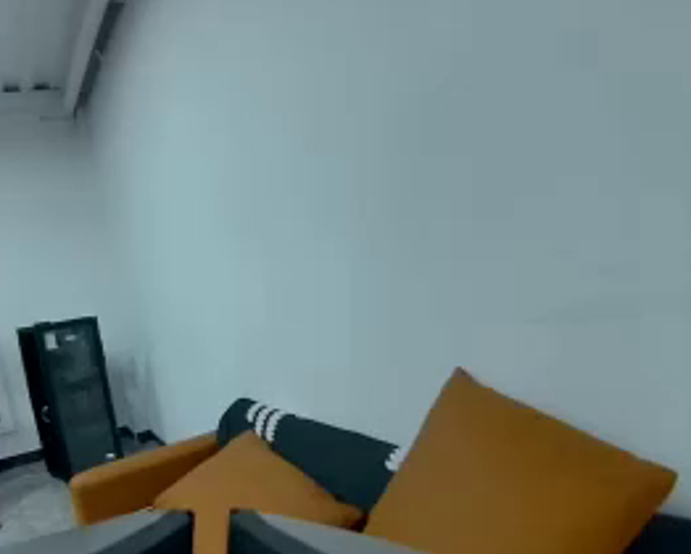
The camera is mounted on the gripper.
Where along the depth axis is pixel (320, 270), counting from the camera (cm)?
about 102.9 centimeters
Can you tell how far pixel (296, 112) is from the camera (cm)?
about 100.3 centimeters
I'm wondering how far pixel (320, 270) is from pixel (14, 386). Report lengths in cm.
about 251.3 centimeters
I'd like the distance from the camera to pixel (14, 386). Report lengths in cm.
about 204.2 centimeters
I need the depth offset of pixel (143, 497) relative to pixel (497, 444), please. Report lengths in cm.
about 49.3 centimeters
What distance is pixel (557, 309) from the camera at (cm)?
about 64.3 centimeters
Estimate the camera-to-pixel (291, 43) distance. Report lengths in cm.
about 97.1 centimeters
